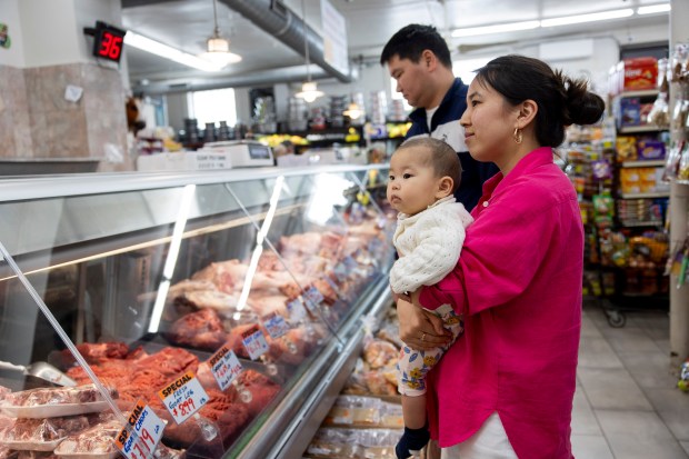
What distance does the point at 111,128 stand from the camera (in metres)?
6.55

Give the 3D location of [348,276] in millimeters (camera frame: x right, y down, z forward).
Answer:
(27, 330, 3629)

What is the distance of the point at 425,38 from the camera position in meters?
2.28

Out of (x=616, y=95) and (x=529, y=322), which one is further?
(x=616, y=95)

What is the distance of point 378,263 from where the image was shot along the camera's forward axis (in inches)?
170

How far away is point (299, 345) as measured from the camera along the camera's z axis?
2.48 m

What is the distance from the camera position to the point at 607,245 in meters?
5.77

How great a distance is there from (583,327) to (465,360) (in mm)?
4841

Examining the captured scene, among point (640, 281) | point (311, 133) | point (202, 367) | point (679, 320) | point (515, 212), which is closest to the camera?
point (515, 212)

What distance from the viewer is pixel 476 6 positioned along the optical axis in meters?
10.3

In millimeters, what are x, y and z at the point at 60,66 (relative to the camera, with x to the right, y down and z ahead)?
(-3397, -1955, 6148)

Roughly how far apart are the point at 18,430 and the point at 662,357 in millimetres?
4865

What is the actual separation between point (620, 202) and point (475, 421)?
5.57 meters

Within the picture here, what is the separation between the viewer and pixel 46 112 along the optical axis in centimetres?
628

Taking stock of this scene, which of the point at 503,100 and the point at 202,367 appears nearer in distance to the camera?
the point at 503,100

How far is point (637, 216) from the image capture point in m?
5.89

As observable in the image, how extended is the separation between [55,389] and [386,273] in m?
3.17

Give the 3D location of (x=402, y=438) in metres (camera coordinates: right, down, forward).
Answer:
(0.18, 0.66, 1.63)

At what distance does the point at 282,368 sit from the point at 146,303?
715 mm

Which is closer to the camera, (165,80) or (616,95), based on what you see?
(616,95)

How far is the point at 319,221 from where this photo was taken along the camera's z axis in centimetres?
415

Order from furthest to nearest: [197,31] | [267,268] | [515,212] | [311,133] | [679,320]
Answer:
1. [311,133]
2. [197,31]
3. [679,320]
4. [267,268]
5. [515,212]

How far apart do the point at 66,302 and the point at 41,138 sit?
5236mm
